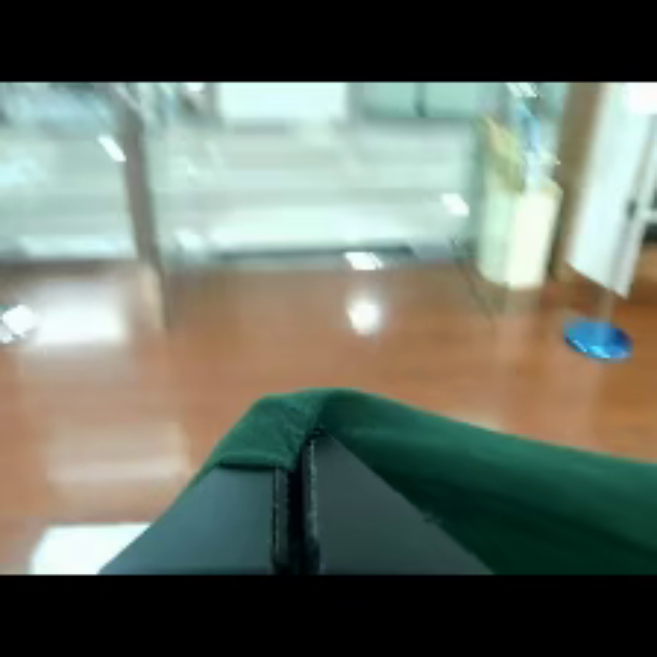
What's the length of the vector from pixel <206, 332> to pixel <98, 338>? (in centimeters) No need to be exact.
Around 20 cm, point to point.

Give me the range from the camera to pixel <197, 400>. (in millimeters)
Its depth is about 1154 mm.

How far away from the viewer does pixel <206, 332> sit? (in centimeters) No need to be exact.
Estimated at 133 cm.

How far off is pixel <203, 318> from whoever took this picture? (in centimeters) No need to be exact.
The depth is 137 cm.

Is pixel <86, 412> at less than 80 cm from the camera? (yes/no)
no

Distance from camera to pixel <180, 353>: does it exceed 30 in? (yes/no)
yes

